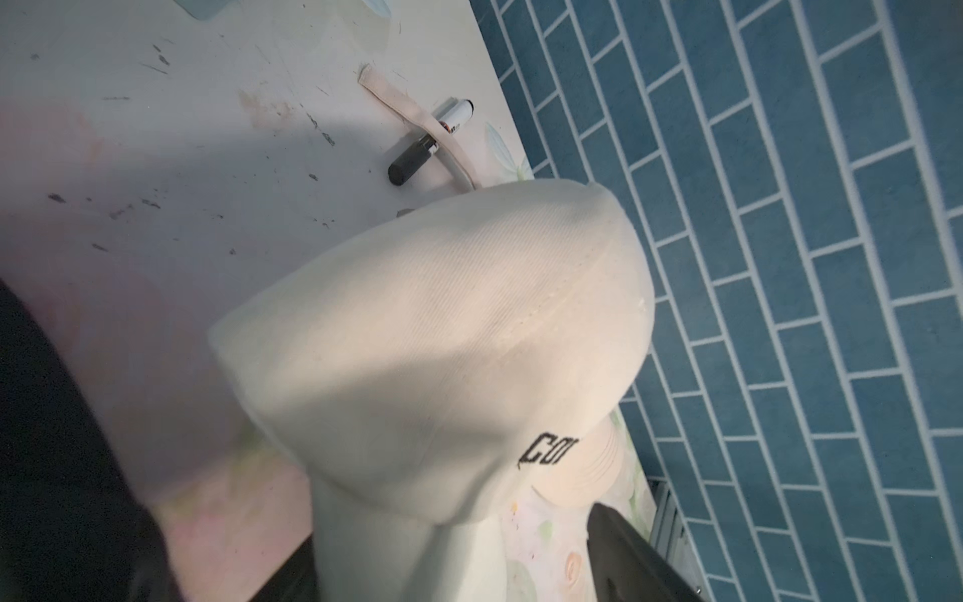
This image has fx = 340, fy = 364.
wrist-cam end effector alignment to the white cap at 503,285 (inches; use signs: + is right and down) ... (0.3, -2.2)
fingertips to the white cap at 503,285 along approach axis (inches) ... 0.9
